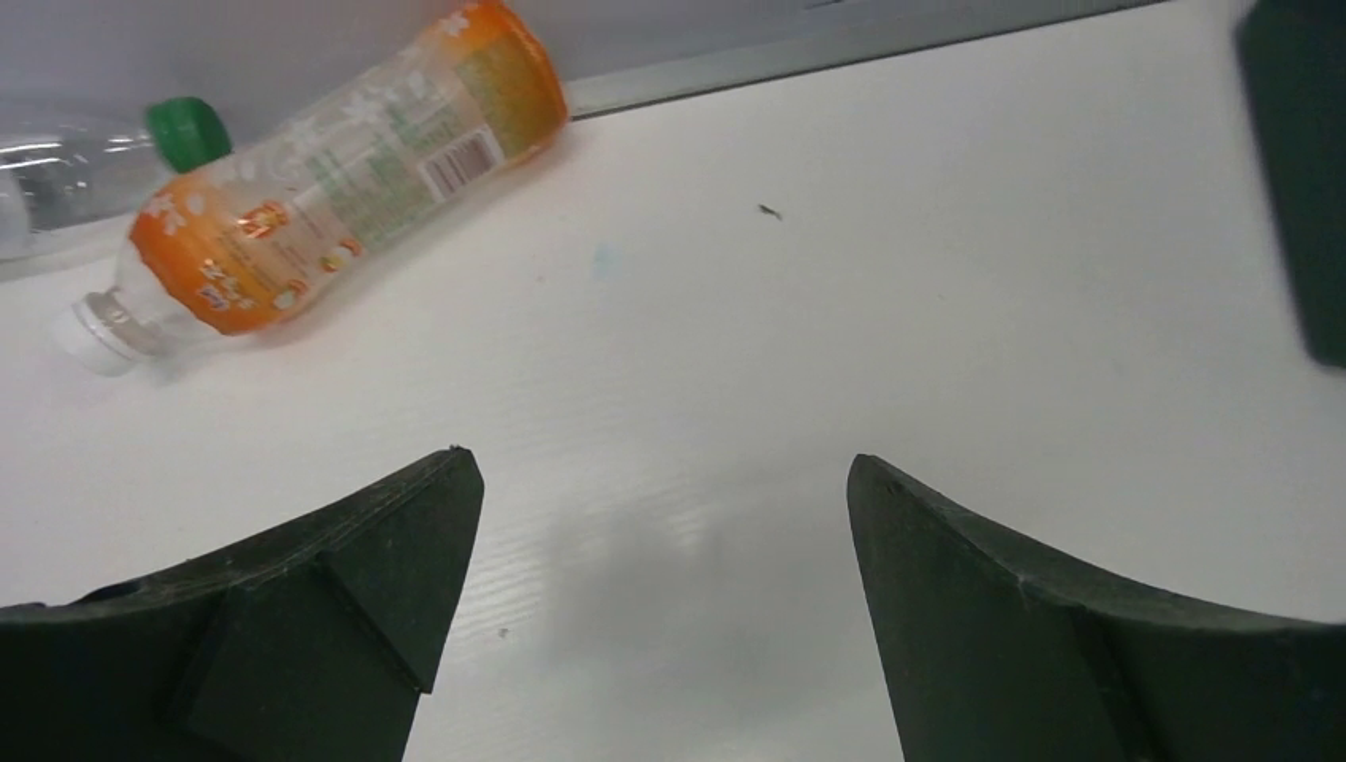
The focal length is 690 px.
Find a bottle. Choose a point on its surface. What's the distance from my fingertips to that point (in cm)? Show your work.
Where the fingertips would meet: at (660, 465), depth ~ 14.9 cm
Bottle: at (249, 234), depth ~ 25.5 cm
Forward = object depth - fingertip depth = 25.5 - 14.9 = 10.6 cm
Right of the fingertips ~ -15.7 cm
Down from the fingertips ~ -7.4 cm
Total distance = sqrt(forward**2 + right**2 + down**2) = sqrt(10.6**2 + (-15.7)**2 + (-7.4)**2) = 20.3 cm
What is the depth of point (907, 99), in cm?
35.7
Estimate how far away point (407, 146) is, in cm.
27.0
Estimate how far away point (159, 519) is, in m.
0.29
